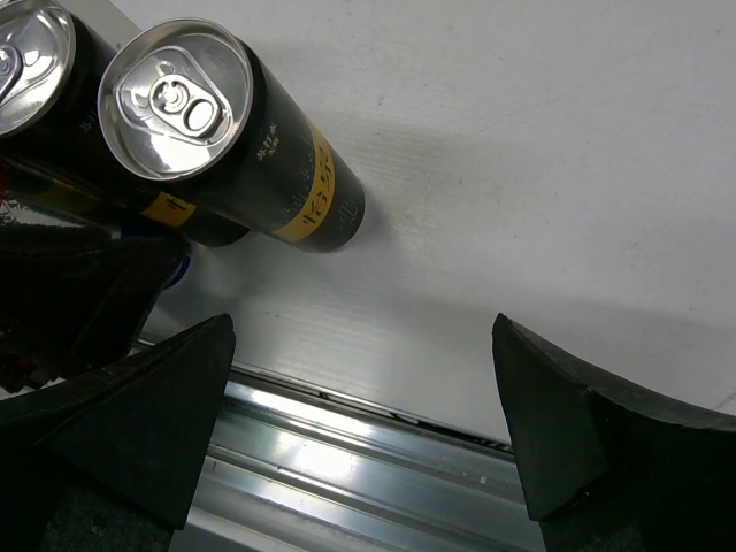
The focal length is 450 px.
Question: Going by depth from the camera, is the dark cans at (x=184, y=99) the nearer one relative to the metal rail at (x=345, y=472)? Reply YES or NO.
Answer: YES

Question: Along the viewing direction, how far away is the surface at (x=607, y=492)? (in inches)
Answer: 2.9

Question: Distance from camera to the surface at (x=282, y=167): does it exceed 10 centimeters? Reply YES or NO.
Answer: YES

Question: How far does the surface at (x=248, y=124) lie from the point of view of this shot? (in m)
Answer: 0.138

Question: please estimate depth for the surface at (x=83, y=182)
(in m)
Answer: 0.179

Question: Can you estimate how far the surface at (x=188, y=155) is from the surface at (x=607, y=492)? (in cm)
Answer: 13.8

